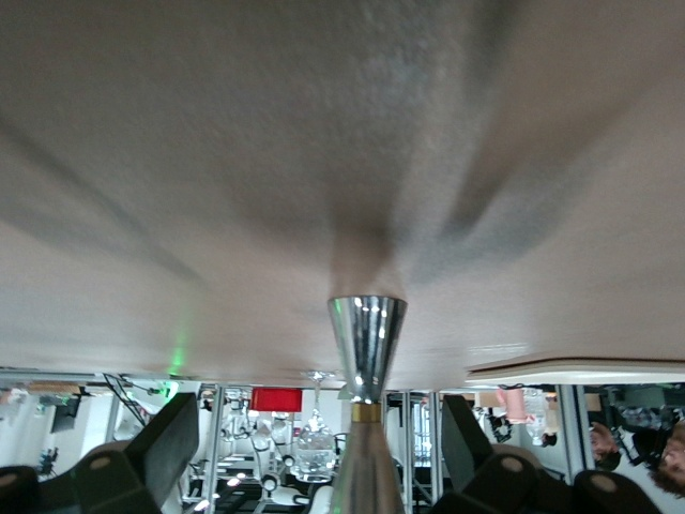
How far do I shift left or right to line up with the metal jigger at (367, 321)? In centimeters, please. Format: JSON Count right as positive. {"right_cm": 2.0}
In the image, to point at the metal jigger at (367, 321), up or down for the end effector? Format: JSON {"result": "up"}
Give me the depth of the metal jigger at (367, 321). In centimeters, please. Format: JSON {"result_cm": 19.3}
